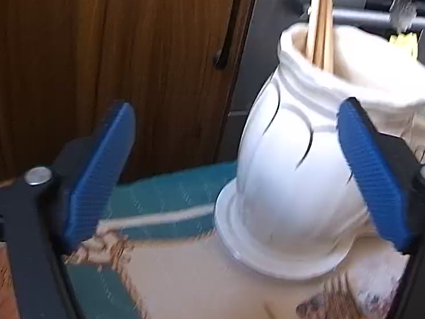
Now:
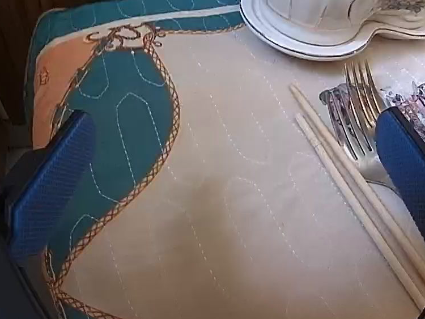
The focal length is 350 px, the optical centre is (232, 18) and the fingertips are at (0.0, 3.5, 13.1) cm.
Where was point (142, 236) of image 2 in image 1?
out of view
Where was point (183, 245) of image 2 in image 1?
out of view
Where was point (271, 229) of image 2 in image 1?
out of view
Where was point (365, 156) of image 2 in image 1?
out of view
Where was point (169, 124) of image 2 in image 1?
out of view
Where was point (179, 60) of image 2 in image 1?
[150, 279]
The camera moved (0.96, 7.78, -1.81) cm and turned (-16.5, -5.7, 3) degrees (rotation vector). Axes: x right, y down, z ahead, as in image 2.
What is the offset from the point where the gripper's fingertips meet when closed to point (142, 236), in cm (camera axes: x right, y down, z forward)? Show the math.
In image 1: out of view, so can't triangulate
Estimated depth: about 12.9 cm
Right of the camera: about -4.0 cm
Down from the camera: about 9.7 cm
From the fingertips = (right, down, depth) - fingertips = (-4.0, 9.7, 12.9) - (0.0, 3.5, 13.1) = (-4.0, 6.2, -0.2) cm
Between the fingers? no
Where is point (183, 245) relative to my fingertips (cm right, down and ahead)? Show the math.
In image 1: out of view, so can't triangulate
Estimated depth: about 12.9 cm
Right of the camera: about -2.2 cm
Down from the camera: about 10.0 cm
From the fingertips = (right, down, depth) - fingertips = (-2.2, 10.0, 12.9) - (0.0, 3.5, 13.1) = (-2.2, 6.5, -0.2) cm
Between the fingers? no
